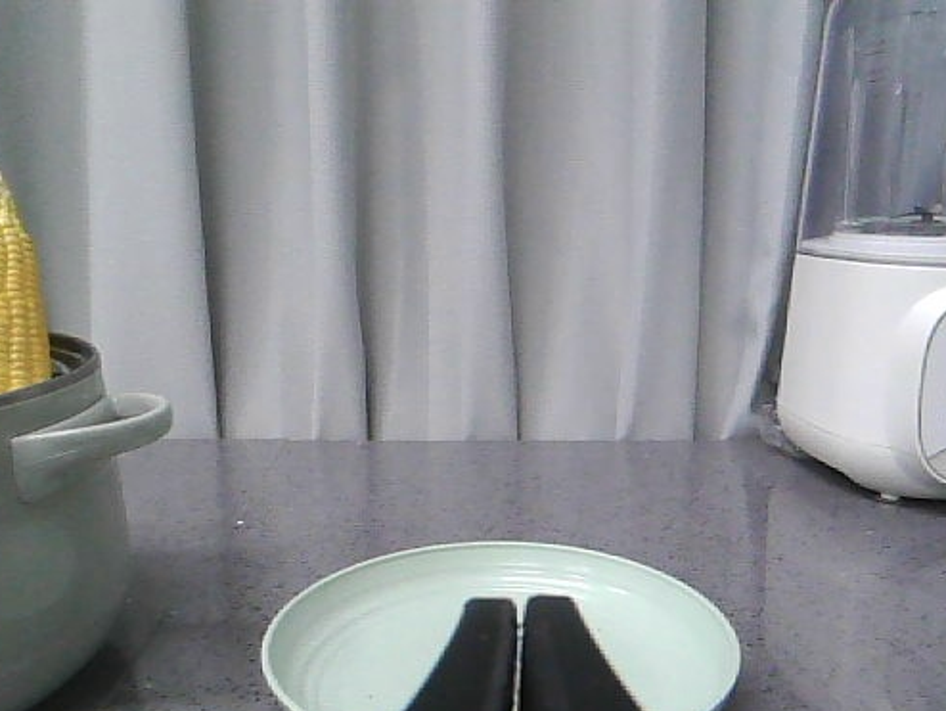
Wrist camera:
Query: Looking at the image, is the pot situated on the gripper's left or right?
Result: Left
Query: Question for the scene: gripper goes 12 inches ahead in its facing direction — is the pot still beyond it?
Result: No
